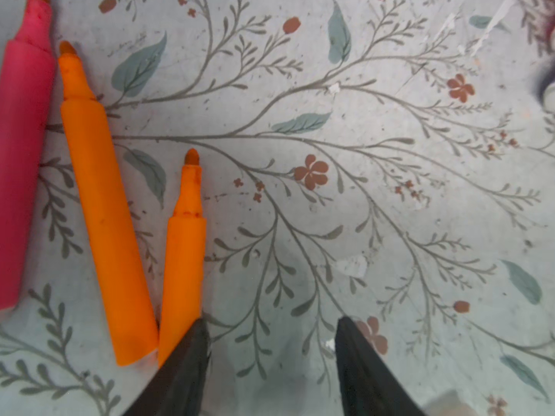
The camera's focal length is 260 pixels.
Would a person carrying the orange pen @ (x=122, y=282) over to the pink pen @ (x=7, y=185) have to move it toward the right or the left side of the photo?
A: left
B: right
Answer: A: left
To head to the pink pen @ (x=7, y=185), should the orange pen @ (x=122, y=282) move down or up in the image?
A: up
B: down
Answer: A: up
